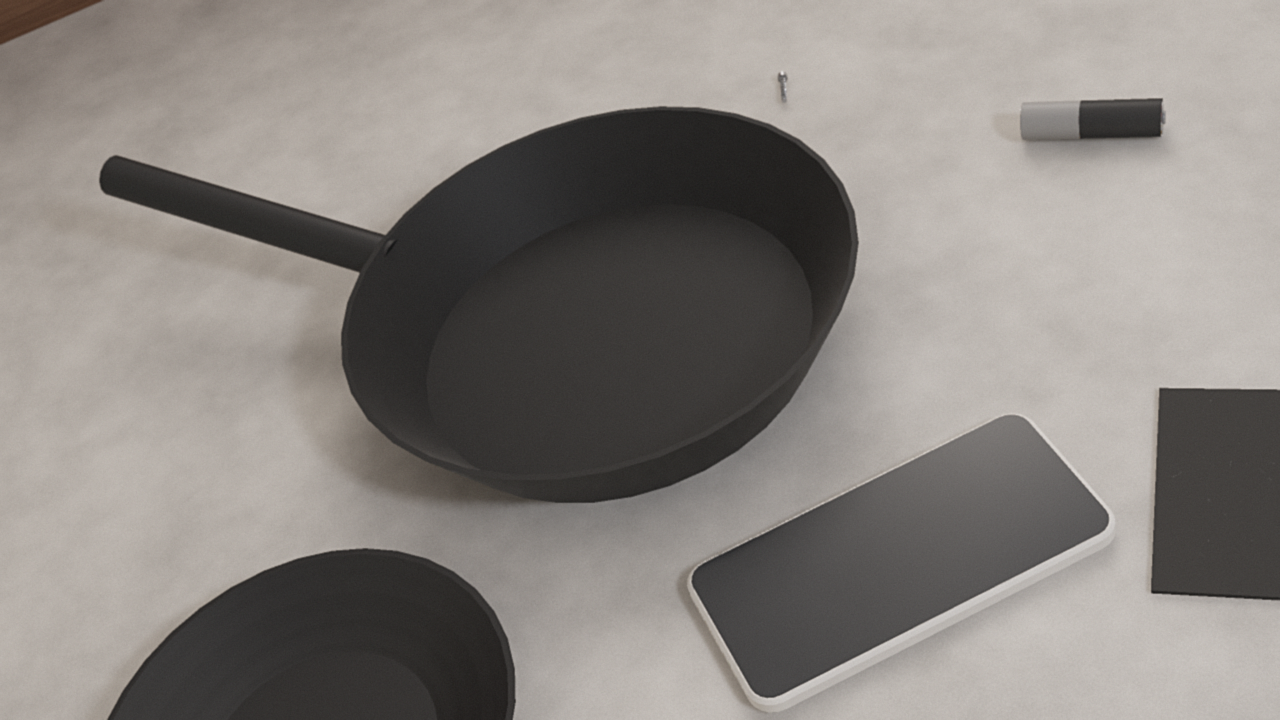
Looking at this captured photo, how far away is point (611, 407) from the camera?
2.377 feet

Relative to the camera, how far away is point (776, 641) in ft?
2.005

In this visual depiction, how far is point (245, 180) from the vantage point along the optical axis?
92.9 centimetres

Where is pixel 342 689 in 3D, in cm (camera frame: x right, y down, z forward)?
(-12.0, 13.3, 65.1)

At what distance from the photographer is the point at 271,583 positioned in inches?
26.63

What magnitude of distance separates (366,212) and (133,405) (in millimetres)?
162

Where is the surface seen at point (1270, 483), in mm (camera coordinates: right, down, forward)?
(239, 47, 614)

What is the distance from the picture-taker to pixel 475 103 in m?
0.926

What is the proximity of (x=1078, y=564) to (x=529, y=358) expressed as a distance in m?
0.275

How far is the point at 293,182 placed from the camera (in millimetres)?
916

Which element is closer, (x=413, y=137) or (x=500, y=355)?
(x=500, y=355)

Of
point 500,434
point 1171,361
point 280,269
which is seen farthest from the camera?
point 280,269

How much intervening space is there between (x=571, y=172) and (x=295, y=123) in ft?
0.737

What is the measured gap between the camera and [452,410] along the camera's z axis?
748 mm

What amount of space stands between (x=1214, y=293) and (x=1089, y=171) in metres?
0.100

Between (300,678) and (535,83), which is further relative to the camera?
(535,83)

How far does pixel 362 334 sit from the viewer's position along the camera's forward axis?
0.749 metres
